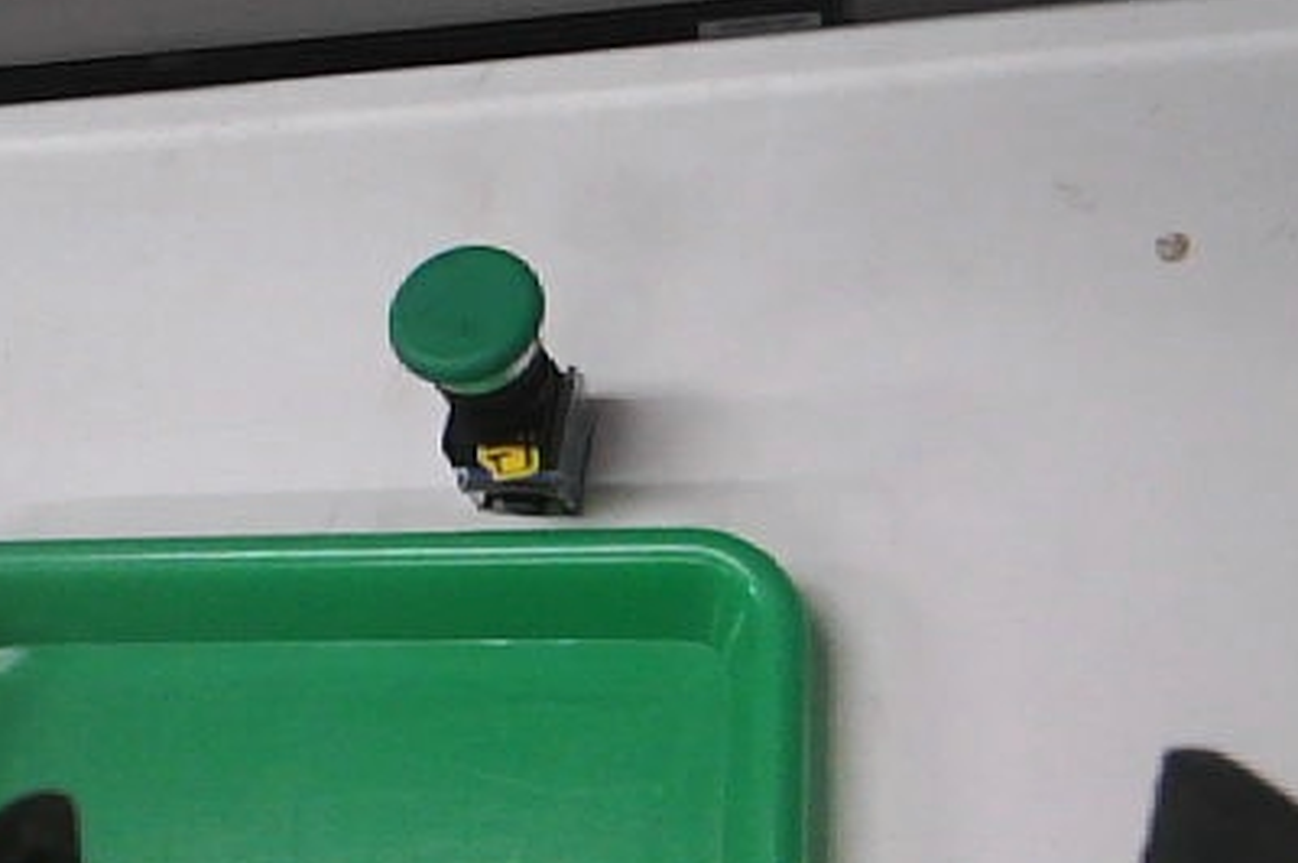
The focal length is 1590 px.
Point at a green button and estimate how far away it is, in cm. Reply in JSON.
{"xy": [468, 306], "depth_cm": 37.6}
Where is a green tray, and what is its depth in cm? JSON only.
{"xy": [439, 802], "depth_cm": 39.7}
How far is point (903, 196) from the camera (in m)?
0.463
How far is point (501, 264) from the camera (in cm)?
38.1
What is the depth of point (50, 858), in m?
0.105
